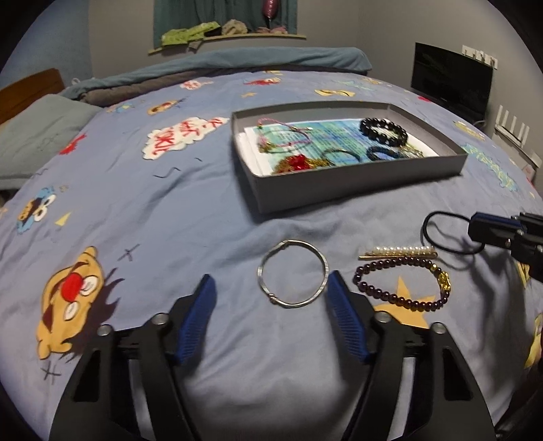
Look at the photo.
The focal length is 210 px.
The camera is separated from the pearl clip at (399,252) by 13 centimetres.
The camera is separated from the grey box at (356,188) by 17 centimetres.
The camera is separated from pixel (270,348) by 10 centimetres.
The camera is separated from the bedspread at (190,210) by 17 centimetres.
